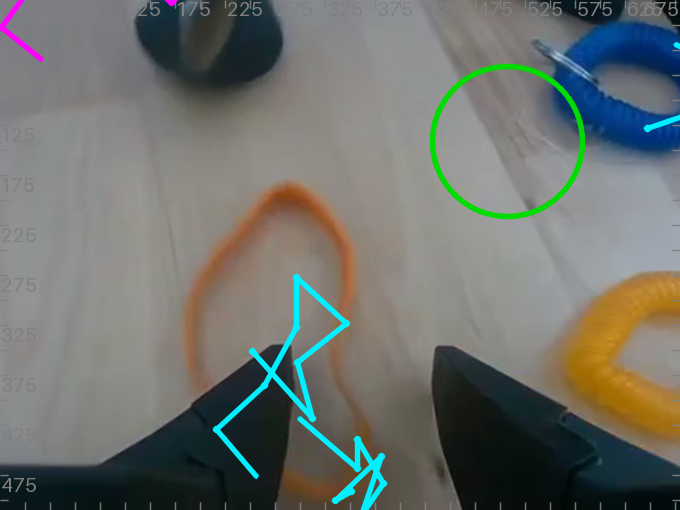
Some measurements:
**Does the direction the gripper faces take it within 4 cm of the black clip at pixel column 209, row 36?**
no

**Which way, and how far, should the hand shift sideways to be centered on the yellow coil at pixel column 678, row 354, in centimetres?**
8.1 cm to the right

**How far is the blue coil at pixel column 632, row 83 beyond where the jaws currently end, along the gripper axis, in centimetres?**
7.5 cm

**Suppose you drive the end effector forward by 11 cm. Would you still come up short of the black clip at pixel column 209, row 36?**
no

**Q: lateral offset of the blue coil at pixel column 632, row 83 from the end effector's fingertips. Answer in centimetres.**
9.2 cm to the right

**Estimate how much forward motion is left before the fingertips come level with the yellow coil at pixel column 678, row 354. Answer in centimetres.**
1.3 cm

